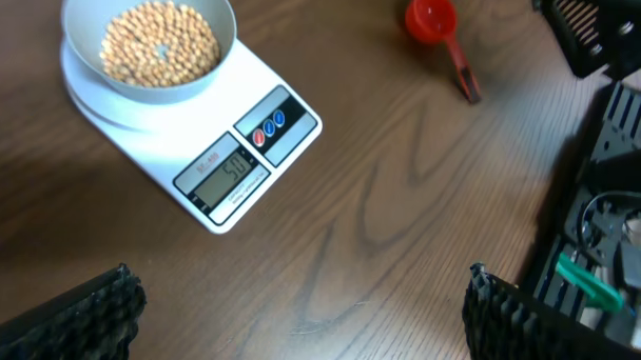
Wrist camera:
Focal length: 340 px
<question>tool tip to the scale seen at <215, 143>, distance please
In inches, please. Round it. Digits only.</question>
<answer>9</answer>
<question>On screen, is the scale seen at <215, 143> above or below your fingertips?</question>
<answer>above</answer>
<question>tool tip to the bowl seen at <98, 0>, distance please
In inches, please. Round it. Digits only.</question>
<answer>11</answer>
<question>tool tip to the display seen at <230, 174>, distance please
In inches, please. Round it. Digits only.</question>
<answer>9</answer>
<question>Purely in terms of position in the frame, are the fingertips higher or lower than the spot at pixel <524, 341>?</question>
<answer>higher</answer>
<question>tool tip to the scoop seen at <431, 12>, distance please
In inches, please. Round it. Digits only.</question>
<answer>17</answer>
